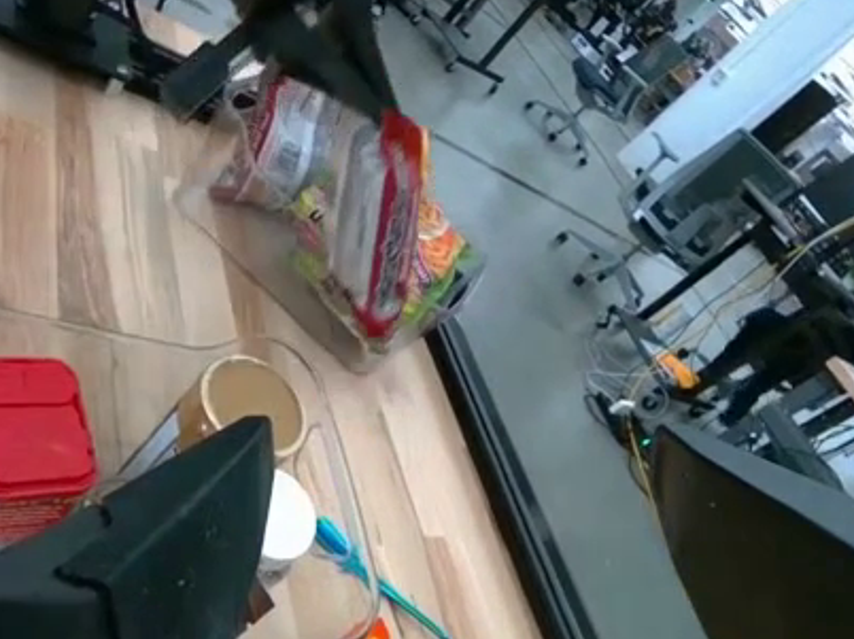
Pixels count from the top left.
In the wrist view, how should the gripper be shifted to sit in line with the red box at (3, 465)? Answer in a sentence.
=> Move the gripper 6.5 inches left and 3.4 inches down.
If the end effector travels 2.8 inches straight along where it's pointed, does it stop short of the red box at (3, 465)? Return a boolean.
=> True
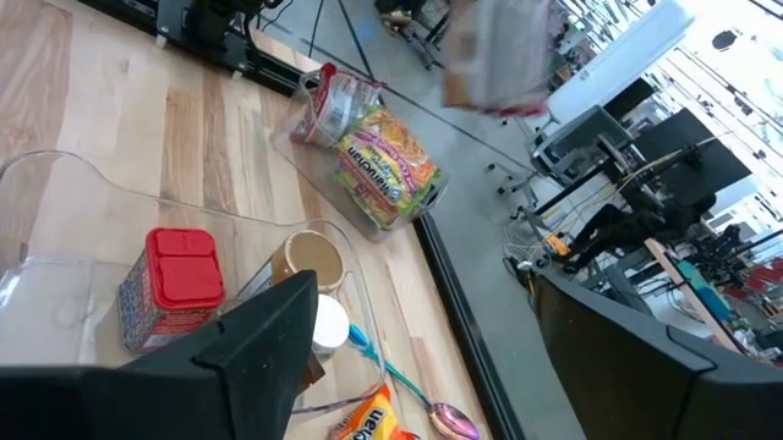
In the wrist view, how should the gripper be shifted to sit in line with the ramen packet at (362, 422)? Answer in a sentence.
=> Move the gripper 1.5 inches left and 9.8 inches down.
If the end effector travels 4 inches straight along where it's pointed, does it stop short of the ramen packet at (362, 422)? Return a boolean.
=> True
